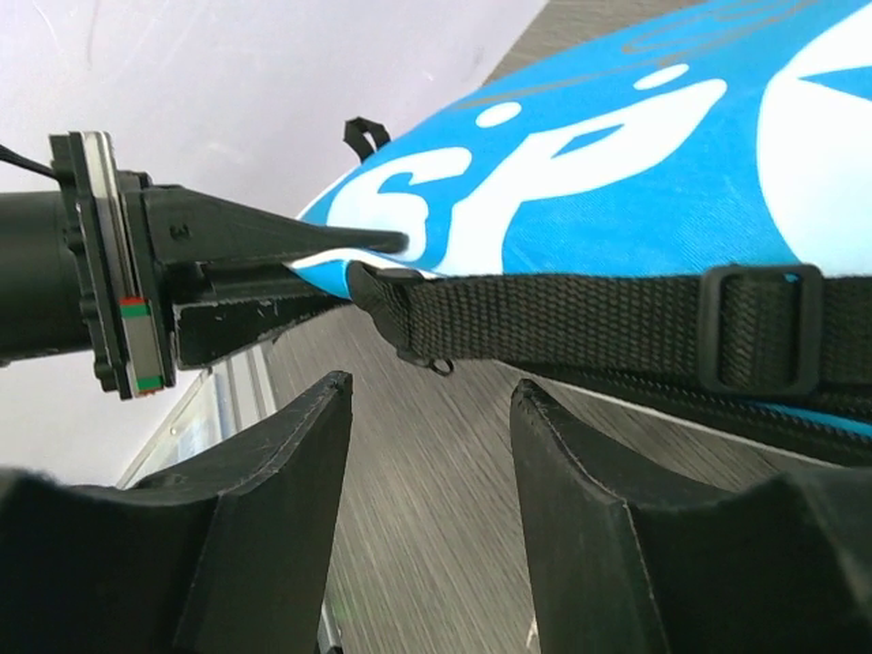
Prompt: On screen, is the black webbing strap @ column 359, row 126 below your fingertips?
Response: No

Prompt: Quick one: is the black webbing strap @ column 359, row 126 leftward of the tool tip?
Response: Yes

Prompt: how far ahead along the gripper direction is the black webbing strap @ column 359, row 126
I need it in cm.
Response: About 18cm

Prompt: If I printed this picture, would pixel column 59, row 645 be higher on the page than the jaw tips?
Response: No

